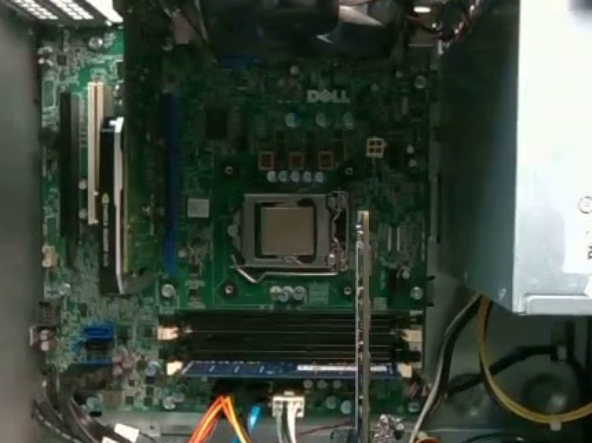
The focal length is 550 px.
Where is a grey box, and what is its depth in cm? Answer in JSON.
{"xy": [588, 165], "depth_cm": 20.1}
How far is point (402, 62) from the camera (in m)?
0.339
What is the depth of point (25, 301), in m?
0.332
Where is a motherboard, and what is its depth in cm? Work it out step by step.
Position in the image: (209, 179)
Opposite edges: (43, 212), (427, 221)
Apparent span = √((427 - 43)² + (221 - 212)²) = 384 px
Real span ≈ 24.3 cm
Depth = focal length × real span / apparent span = 550 × 24.3 / 384 = 34.8 cm
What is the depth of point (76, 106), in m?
0.337
